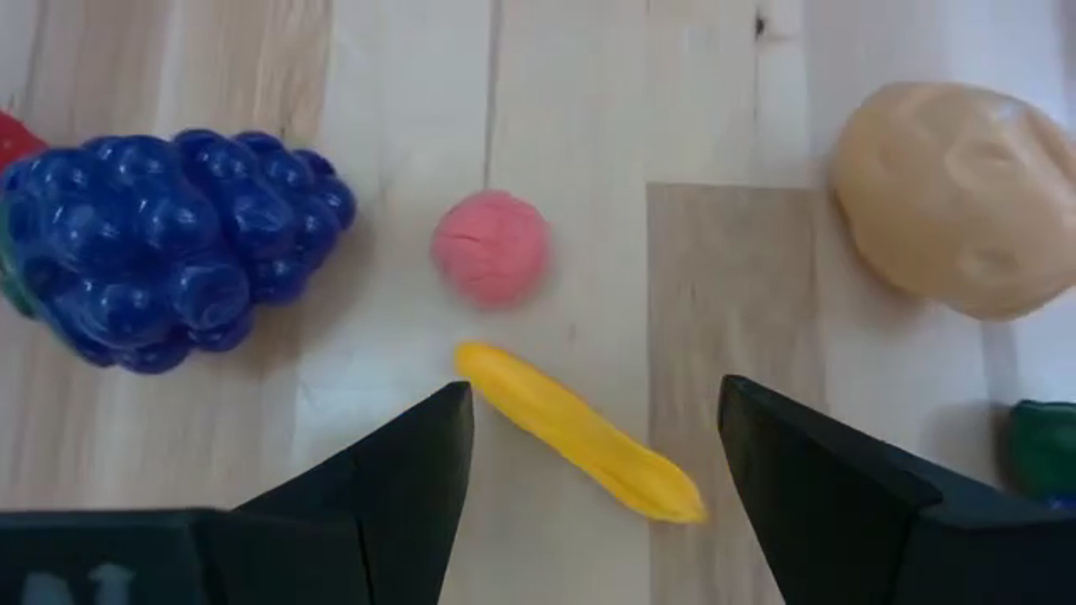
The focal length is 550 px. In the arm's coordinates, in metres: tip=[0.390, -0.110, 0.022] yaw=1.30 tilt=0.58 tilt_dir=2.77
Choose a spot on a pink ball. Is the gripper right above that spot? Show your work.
Pink ball: at (491, 236)
Going straight down, the gripper lands at: (581, 407)
Offset right in the image ≈ -0.022 m
Offset up in the image ≈ 0.037 m
Image right, in the arm's axes = (cos(yaw), sin(yaw)) = (cos(1.30), sin(1.30)) = (0.267, 0.964)
Image up, in the arm's axes = (-sin(yaw), cos(yaw)) = (-0.964, 0.267)
Move = offset right × image right + offset up × image up = -0.022 × (0.267, 0.964) + 0.037 × (-0.964, 0.267) = (-0.042, -0.011) m
Goal = tip + move = (0.390, -0.110) + (-0.042, -0.011) = (0.348, -0.121) m
Length of the move = √((-0.042)² + (-0.011)²) = 0.043 m
Lined up (within 0.02 m)? 0.043 ≥ 0.02, so no
